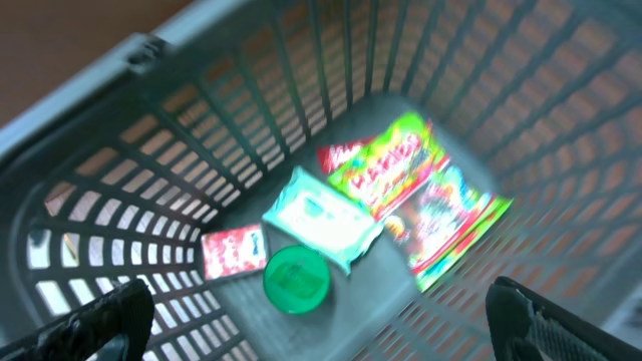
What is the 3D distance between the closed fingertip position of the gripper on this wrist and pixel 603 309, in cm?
15.4

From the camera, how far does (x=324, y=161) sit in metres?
0.43

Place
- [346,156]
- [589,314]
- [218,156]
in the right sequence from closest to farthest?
[589,314]
[218,156]
[346,156]

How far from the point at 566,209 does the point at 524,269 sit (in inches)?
3.01

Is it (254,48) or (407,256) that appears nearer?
(254,48)

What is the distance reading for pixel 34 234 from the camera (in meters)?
0.21

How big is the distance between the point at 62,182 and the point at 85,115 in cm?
5.4

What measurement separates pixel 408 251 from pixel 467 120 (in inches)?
6.59

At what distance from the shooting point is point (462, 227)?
1.223 feet

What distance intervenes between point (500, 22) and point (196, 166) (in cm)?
29.9

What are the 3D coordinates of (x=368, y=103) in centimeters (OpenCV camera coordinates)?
(6.4, -10.5, 44.3)

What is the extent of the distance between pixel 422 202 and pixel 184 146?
26.8 cm

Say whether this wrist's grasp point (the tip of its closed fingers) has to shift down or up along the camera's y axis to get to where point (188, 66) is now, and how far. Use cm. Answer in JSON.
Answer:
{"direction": "up", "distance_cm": 11.2}

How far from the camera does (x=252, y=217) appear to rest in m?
0.42

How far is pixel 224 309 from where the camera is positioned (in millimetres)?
379

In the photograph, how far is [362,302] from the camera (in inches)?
15.06

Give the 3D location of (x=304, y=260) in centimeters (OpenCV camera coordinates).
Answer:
(-1.7, 7.8, 32.0)

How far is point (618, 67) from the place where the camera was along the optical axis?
22.4 centimetres

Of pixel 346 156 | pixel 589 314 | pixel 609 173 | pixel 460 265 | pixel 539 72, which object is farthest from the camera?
pixel 346 156

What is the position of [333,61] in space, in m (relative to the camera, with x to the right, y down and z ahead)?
(0.012, -0.125, 0.340)

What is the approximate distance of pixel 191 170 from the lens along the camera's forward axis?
313 mm

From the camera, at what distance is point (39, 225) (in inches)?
8.42

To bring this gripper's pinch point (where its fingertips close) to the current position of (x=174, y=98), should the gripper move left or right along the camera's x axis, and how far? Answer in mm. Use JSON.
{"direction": "left", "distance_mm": 106}

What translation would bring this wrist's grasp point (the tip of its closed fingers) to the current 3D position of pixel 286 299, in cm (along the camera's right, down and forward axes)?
(-3.3, 8.0, 21.7)

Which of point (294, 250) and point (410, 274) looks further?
point (410, 274)

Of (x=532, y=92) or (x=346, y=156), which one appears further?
(x=346, y=156)

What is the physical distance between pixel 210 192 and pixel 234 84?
0.14 metres
